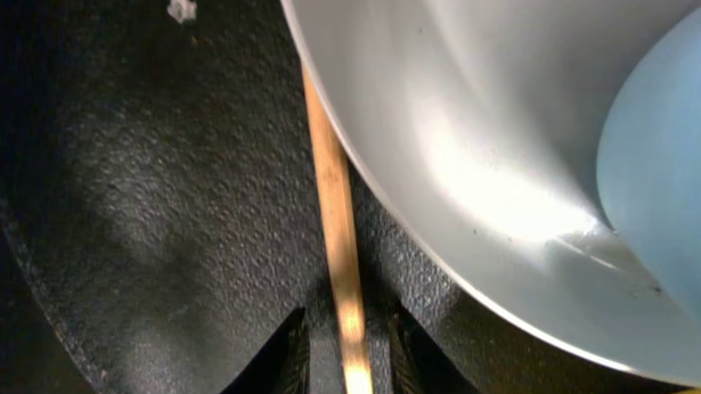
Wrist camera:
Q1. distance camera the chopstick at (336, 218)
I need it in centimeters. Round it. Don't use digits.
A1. nine centimetres

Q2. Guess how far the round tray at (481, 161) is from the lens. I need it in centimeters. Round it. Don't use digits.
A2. eight centimetres

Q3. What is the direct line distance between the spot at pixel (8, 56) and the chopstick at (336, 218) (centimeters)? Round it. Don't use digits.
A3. eight centimetres

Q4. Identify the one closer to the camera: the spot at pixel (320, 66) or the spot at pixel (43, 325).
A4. the spot at pixel (320, 66)

